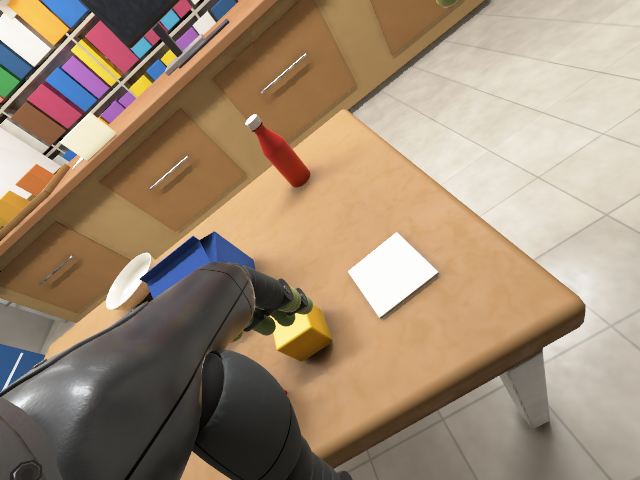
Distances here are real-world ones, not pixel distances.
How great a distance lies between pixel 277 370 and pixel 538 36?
2405 mm

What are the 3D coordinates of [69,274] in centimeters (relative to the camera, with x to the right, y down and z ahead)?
(-221.0, 30.4, 261.6)

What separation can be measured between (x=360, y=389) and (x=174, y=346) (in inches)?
13.39

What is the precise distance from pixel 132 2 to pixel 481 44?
2.502 metres

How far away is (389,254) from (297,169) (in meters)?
0.322

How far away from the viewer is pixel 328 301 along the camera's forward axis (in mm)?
469

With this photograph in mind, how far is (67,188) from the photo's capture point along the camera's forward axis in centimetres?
210.5

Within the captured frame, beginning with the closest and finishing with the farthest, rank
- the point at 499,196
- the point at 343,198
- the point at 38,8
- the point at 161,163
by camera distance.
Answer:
1. the point at 343,198
2. the point at 499,196
3. the point at 161,163
4. the point at 38,8

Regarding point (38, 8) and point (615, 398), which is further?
point (38, 8)

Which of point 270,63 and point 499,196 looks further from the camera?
point 270,63

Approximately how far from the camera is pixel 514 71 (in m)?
1.743

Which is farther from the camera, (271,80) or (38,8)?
(38,8)

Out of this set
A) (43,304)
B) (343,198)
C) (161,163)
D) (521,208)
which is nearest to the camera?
(343,198)

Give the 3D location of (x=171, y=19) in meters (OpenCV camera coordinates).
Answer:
(-1.661, -2.466, 3.316)

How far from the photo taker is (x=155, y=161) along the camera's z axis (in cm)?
225.1

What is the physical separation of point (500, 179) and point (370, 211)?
46.53 inches

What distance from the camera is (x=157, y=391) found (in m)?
0.069

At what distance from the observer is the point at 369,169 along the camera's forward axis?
59.5 cm

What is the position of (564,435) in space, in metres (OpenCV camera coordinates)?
(0.694, 0.555, 0.842)

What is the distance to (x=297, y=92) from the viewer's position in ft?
7.373

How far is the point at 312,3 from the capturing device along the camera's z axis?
193.9cm

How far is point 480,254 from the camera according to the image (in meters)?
0.380

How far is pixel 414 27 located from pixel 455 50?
350 mm
